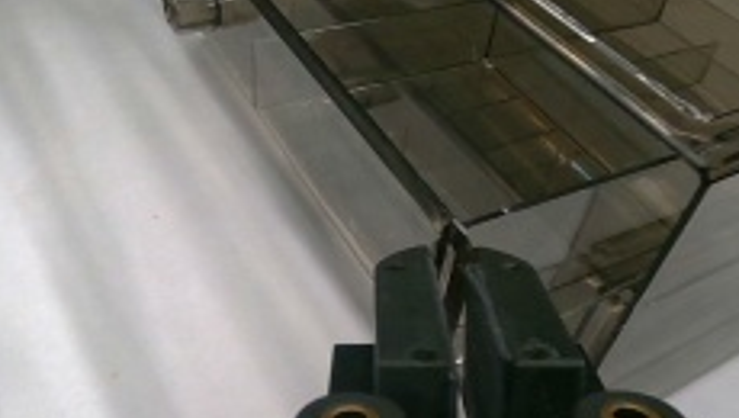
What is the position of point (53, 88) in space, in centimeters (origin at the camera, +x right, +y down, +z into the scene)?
(-12.3, -4.6, 27.8)

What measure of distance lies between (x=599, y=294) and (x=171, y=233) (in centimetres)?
14.6

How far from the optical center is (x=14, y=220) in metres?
0.226

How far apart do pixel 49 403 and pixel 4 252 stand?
0.192 ft

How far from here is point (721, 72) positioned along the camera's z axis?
24.2 centimetres

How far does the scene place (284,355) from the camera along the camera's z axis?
197 millimetres

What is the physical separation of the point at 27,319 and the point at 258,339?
0.066 meters

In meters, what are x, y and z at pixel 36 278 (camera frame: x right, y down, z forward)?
(-0.099, 0.021, 0.210)

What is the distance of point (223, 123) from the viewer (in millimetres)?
271

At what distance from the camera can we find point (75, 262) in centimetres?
21.5

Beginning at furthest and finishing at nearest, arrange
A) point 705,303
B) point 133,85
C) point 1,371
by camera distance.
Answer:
point 133,85
point 1,371
point 705,303

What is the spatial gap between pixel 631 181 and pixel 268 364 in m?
0.116

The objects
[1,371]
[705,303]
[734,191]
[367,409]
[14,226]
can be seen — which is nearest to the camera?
[367,409]

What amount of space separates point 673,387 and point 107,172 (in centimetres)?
19.5

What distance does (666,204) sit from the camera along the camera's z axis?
0.385 feet

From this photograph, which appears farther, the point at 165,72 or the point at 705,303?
the point at 165,72

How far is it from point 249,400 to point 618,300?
0.348 ft

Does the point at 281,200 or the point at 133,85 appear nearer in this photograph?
the point at 281,200

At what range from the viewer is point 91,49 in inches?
11.73

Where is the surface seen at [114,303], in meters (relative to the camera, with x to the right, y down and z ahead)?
(-0.075, 0.028, 0.205)

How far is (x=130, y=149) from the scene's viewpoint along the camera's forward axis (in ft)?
0.836

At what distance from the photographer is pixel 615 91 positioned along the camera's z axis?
0.104 m

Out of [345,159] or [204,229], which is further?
[204,229]
